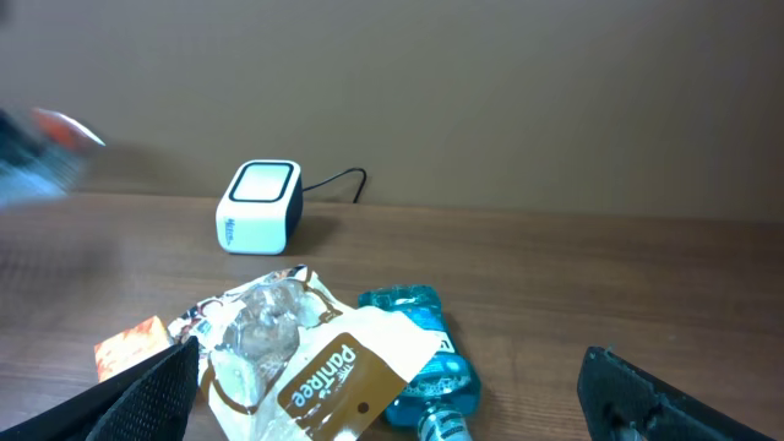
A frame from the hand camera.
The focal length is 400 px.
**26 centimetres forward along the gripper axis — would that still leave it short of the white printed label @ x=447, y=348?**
No

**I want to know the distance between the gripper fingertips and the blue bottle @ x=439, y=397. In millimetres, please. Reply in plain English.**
The blue bottle @ x=439, y=397 sits 199 millimetres from the gripper's fingertips.

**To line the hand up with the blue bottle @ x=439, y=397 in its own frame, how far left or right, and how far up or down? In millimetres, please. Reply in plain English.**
Aligning the claw with the blue bottle @ x=439, y=397 in the gripper's frame takes 34 millimetres right and 152 millimetres down.

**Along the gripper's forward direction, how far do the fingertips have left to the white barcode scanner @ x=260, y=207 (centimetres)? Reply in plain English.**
The axial distance from the jaws to the white barcode scanner @ x=260, y=207 is 37.3 centimetres.

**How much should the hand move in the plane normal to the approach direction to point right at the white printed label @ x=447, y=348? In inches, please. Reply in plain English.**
The in-plane displacement from the gripper axis to the white printed label @ x=447, y=348 amounts to 1.7 inches right and 5.7 inches down.

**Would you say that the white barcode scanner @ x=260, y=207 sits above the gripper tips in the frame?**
Yes.

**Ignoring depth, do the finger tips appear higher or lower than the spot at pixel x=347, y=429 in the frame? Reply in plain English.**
The finger tips are higher in the frame.

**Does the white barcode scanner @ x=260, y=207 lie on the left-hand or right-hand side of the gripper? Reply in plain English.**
Relative to my fingers, the white barcode scanner @ x=260, y=207 is on my left.

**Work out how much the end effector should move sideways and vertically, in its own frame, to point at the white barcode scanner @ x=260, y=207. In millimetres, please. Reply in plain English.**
In the gripper's frame, pointing the fingers straight at the white barcode scanner @ x=260, y=207 calls for a shift of 159 millimetres left and 117 millimetres down.

